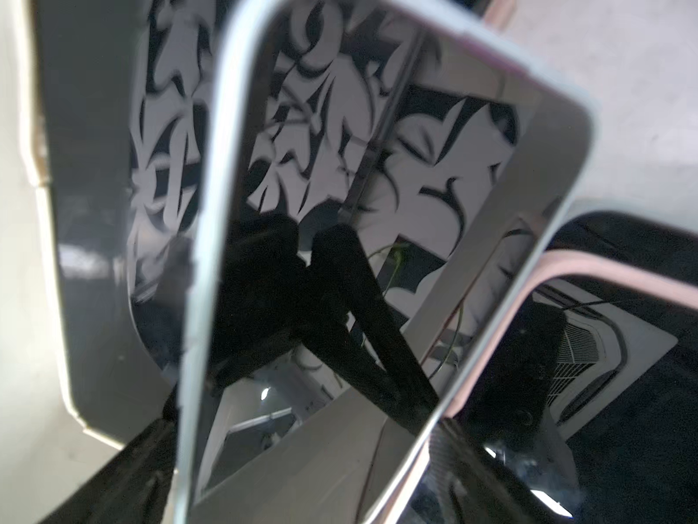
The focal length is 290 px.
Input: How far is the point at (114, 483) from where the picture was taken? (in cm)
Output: 6.1 cm
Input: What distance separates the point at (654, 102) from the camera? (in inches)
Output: 3.3 in
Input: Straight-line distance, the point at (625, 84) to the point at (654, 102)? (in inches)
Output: 0.3 in
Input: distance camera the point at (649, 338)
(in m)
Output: 0.108 m
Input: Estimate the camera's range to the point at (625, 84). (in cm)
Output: 8.2 cm
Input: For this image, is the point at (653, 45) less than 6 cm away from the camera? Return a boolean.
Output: false
